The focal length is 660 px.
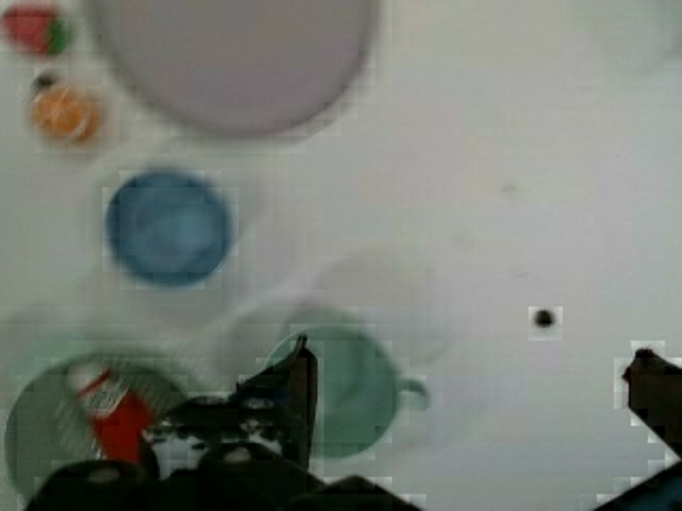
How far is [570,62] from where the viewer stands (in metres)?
0.587

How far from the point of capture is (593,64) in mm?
586

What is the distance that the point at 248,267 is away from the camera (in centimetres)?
59.7

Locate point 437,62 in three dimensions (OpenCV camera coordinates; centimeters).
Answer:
(8.8, -17.5, 59.3)

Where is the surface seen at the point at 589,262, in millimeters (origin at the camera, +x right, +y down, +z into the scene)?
(219, 7, 581)

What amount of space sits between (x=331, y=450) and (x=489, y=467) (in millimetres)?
139

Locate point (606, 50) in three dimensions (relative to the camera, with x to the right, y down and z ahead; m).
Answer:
(0.237, -0.184, 0.586)

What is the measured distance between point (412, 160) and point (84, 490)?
524 millimetres

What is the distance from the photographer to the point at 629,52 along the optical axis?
0.585 metres

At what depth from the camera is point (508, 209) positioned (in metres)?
0.586

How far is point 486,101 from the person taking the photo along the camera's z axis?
0.590m

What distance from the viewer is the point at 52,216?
23.50 inches

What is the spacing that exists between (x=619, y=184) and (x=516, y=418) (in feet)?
0.741

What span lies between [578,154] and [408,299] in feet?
0.653

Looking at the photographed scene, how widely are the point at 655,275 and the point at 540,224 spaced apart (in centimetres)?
10.8

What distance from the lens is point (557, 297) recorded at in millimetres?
581

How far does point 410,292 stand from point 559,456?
0.191m

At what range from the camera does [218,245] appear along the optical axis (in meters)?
0.586
